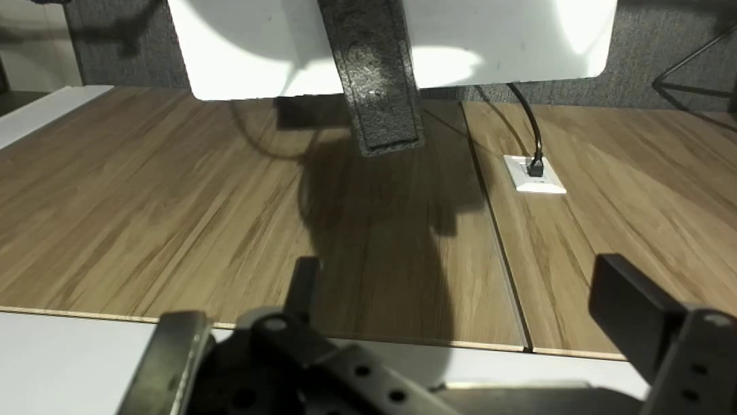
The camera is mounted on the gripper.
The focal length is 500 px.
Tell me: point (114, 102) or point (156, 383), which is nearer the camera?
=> Going with point (156, 383).
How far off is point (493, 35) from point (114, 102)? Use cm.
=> Estimated: 122.1 centimetres.
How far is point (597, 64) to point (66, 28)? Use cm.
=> Straight line: 147.4 centimetres.
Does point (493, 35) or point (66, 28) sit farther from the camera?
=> Point (66, 28) lies farther out.
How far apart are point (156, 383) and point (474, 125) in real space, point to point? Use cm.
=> My estimate is 110.7 centimetres.
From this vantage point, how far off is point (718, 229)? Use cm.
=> Somewhere near 75.4 centimetres.
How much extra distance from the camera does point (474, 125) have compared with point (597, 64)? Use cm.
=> Just about 79.9 centimetres.
